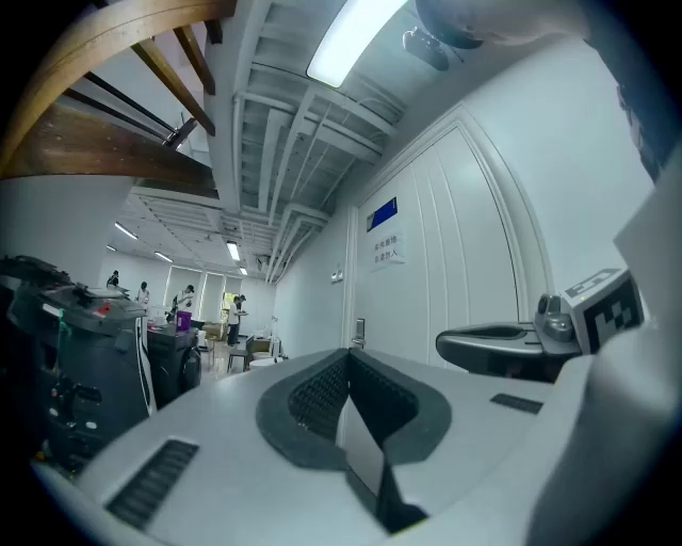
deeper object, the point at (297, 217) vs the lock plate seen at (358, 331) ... The point at (297, 217)
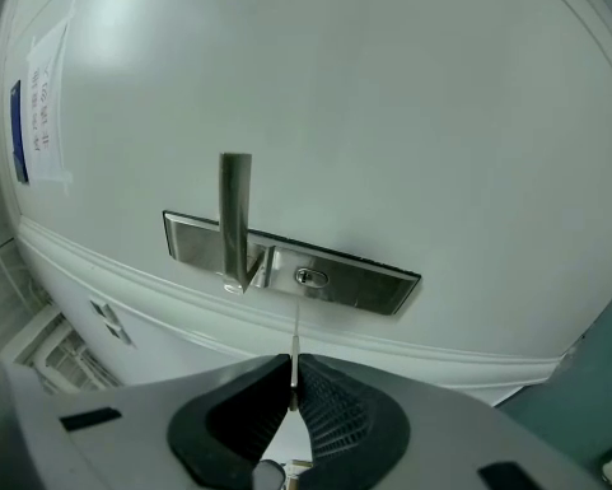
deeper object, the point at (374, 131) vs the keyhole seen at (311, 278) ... The keyhole seen at (311, 278)
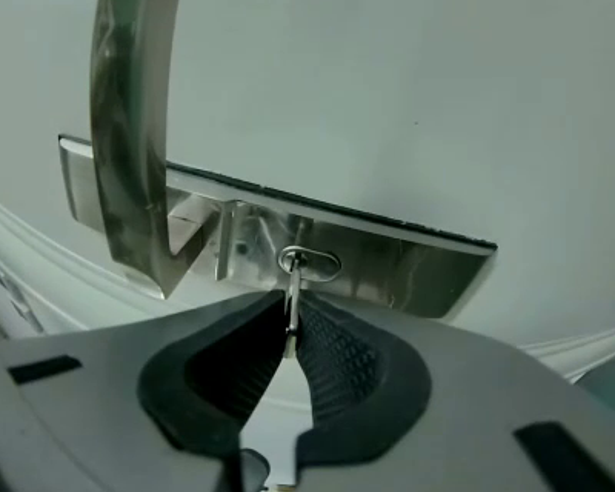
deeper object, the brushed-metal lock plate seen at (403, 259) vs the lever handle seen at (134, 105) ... The brushed-metal lock plate
